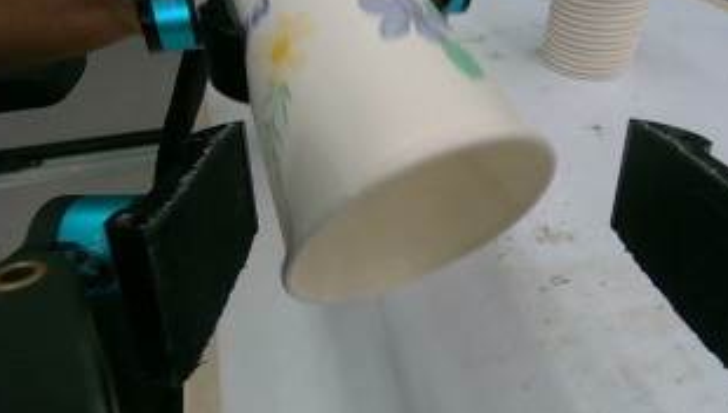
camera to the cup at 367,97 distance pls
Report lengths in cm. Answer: Approx. 9.5 centimeters
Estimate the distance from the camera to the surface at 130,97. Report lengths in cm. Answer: Approx. 179.7 centimeters
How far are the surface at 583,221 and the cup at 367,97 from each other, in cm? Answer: Approx. 21.8 centimeters
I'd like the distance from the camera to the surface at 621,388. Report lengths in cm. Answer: Approx. 20.4 centimeters
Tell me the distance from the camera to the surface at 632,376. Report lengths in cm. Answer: Approx. 20.8 centimeters
